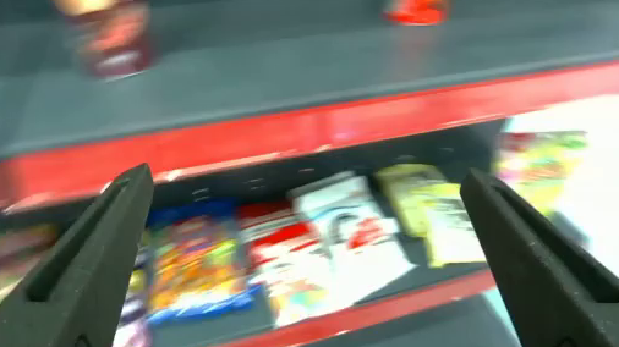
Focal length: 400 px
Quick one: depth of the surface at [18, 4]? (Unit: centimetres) 51.3 centimetres or so.
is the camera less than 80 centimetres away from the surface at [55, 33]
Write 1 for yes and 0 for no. 1
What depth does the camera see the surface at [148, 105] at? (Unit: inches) That's 14.3 inches.
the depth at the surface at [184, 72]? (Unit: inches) 16.1 inches, roughly.
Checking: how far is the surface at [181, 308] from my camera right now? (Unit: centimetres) 61.6 centimetres or so.
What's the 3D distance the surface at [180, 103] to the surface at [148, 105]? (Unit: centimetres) It comes to 3.0 centimetres.
